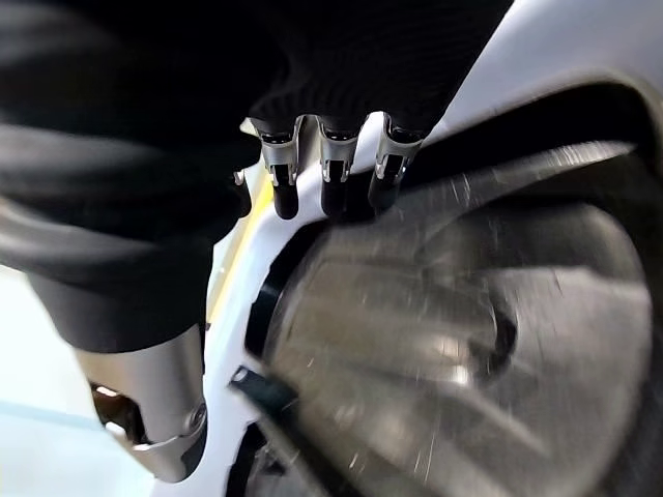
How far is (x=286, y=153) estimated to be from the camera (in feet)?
0.47

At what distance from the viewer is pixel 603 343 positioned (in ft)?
0.45

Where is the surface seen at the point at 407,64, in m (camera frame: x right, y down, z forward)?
(0.019, -0.041, 0.068)

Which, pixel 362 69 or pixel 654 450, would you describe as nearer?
pixel 362 69

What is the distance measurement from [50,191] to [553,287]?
0.632ft

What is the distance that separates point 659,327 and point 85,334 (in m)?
0.19

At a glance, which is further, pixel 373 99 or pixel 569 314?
pixel 569 314

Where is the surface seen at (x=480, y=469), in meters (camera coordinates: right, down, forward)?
(0.077, 0.096, 0.153)

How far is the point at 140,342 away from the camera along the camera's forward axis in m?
0.07

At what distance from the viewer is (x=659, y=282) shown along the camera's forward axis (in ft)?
0.42

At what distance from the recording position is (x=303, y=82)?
68 millimetres

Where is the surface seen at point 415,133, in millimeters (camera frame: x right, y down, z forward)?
(34, -45, 112)

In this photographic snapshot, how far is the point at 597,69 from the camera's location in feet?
0.45

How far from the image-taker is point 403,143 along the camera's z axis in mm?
125

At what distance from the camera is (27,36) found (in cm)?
3.7

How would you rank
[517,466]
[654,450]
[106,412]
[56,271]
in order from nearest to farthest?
[56,271], [106,412], [654,450], [517,466]

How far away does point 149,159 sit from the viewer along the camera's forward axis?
49 millimetres

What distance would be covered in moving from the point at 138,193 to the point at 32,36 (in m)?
0.02

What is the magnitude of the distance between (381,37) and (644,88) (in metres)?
0.14

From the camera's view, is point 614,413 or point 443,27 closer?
point 443,27

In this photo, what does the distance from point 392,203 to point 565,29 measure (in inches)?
4.04

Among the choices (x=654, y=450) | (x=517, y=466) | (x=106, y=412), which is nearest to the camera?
(x=106, y=412)

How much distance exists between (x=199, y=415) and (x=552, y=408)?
0.15 meters
